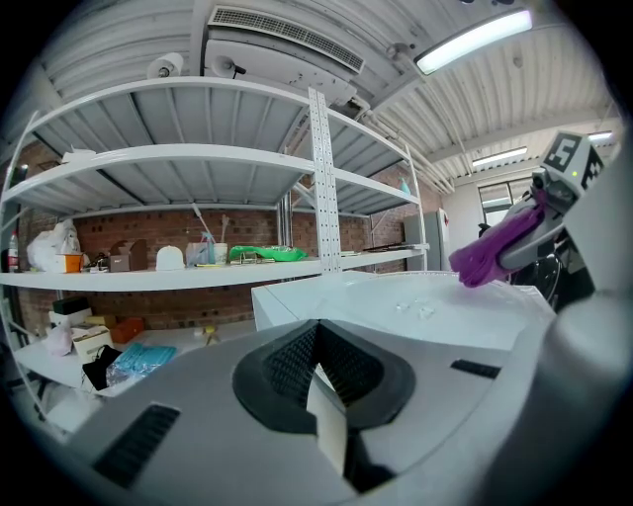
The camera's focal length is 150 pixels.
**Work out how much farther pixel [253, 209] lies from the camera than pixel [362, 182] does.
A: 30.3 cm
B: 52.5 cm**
A

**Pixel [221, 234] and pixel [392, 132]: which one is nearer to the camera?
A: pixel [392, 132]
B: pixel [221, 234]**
B

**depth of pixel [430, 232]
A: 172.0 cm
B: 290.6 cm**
A

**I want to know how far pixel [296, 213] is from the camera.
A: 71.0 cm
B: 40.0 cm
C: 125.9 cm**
C

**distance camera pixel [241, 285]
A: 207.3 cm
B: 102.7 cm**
B

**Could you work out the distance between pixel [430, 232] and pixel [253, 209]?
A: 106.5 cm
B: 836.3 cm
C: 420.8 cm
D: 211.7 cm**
D

